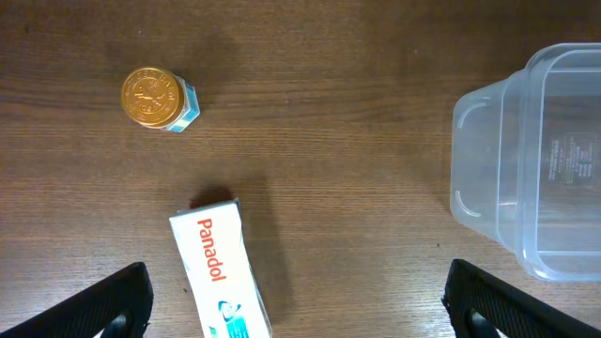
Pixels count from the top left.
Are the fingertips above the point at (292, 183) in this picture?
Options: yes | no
no
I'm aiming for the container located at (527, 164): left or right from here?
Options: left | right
right
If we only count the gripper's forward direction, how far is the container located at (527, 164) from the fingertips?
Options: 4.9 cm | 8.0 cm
8.0 cm
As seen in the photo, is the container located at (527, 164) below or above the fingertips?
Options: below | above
above
